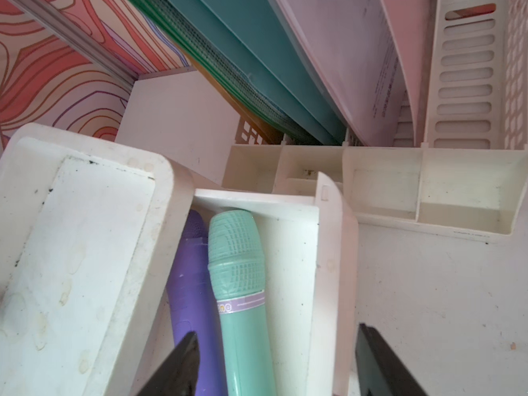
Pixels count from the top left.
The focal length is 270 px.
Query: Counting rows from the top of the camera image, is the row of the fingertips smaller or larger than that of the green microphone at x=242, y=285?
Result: The row number is larger for the fingertips.
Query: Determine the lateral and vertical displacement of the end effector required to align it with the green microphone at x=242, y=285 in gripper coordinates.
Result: It's 2.7 cm left and 5.4 cm down in the gripper's frame.
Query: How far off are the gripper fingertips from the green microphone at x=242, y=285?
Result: Something like 10.3 cm.
